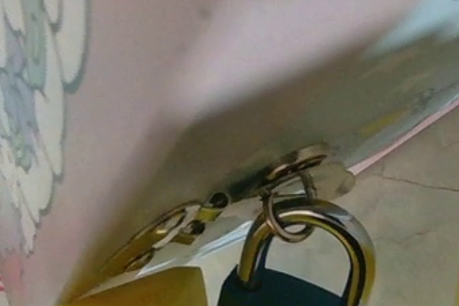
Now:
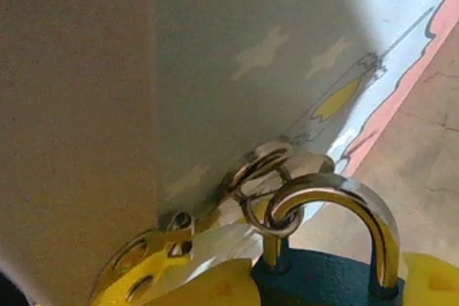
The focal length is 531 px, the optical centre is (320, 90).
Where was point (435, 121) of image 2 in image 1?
[375, 173]
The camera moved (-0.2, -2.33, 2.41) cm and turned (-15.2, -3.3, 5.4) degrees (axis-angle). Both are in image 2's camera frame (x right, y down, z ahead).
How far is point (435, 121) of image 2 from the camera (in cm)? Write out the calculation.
In image 1: (375, 173)
Lens distortion: small
Corrected for the turn = (375, 173) rotated by (15.2, 3.3, -5.4) degrees = (407, 24)
Disparity in y = 24 − 121 = -97 px
Pixels from centre = 24 − 90 = -66 px
Depth = (focal length × move down − pixels from centre × move ahead) ÷ disparity = (531 × (-2.33) − (-66) × 2.41) ÷ (-97) = (-1237.23 − (-159.06)) ÷ (-97) = -1078.17 ÷ (-97) = 11.1 cm
